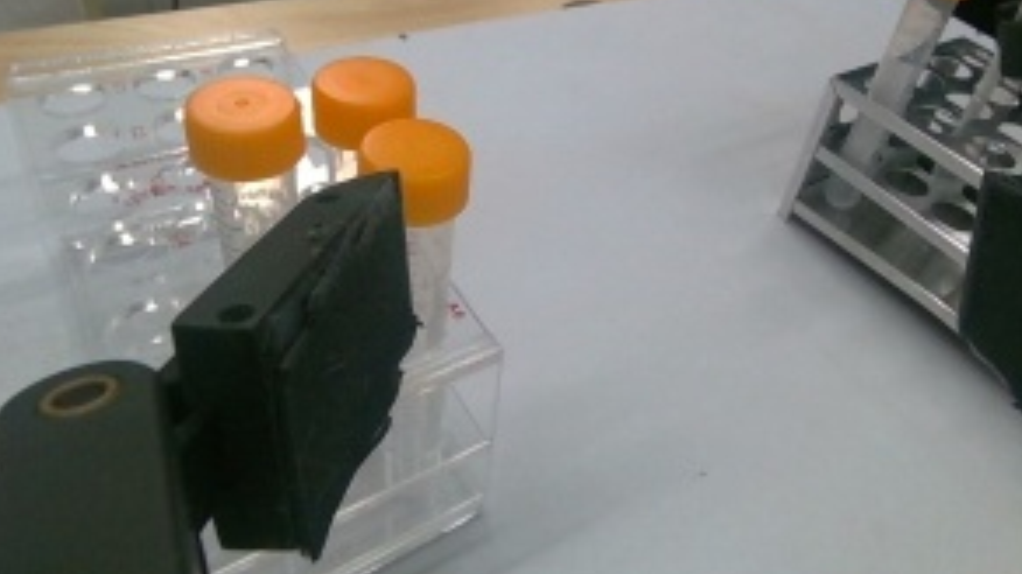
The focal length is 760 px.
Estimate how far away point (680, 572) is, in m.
0.213
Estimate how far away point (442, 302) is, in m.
0.171
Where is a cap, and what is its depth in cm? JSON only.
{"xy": [365, 92], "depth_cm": 15.4}
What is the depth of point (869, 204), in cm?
31.7
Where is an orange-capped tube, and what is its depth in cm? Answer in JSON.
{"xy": [239, 117], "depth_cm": 14.0}
